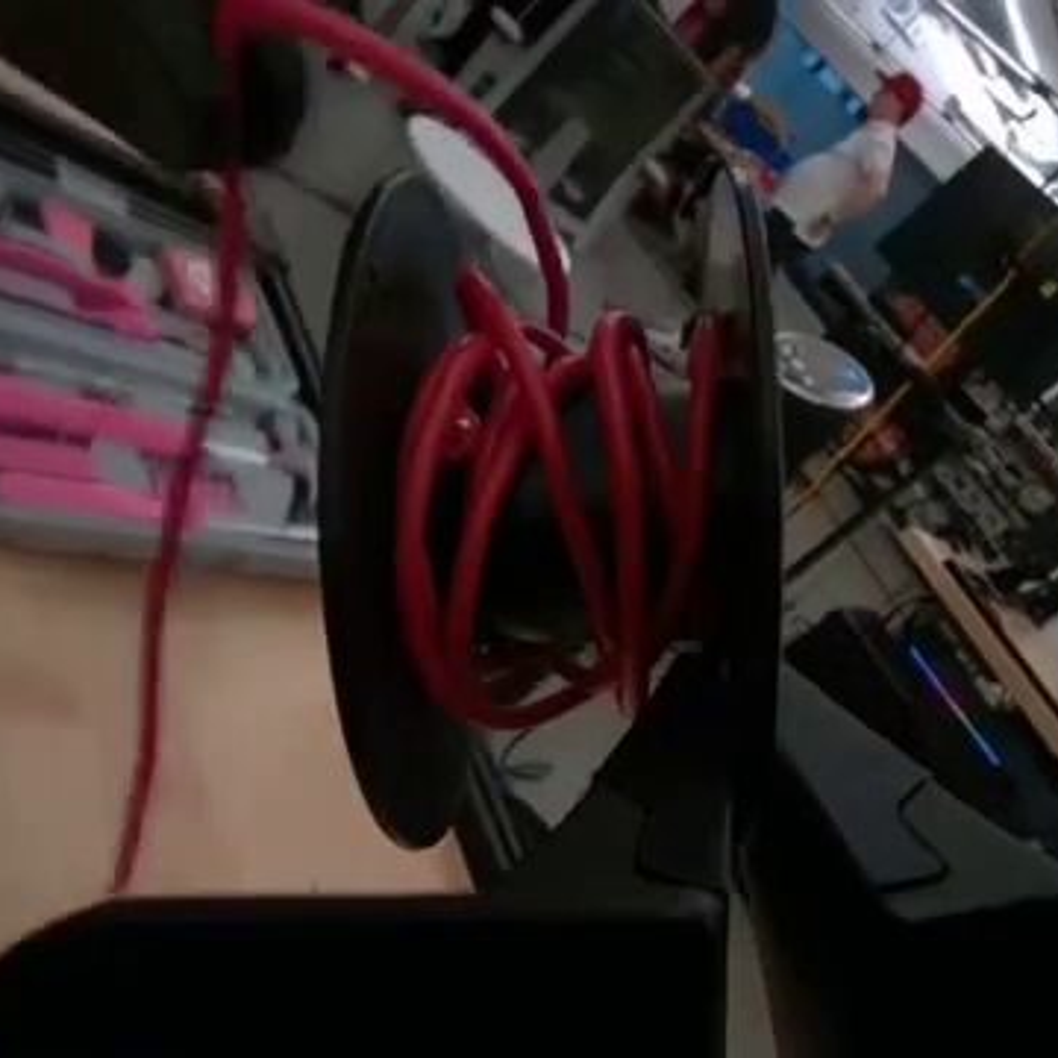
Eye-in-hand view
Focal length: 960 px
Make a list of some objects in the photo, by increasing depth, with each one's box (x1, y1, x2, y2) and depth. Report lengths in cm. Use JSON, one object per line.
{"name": "pink hand tool", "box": [159, 247, 259, 332], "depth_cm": 56.2}
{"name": "white round stool", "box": [776, 332, 876, 476], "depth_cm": 96.2}

